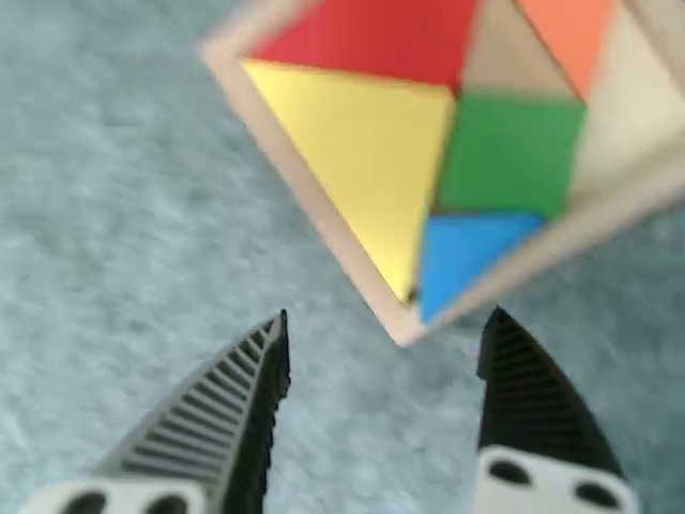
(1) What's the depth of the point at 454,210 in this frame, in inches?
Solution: About 6.0 inches.
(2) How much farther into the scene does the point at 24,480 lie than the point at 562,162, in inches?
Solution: About 2.8 inches.
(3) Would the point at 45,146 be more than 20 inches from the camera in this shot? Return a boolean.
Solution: False
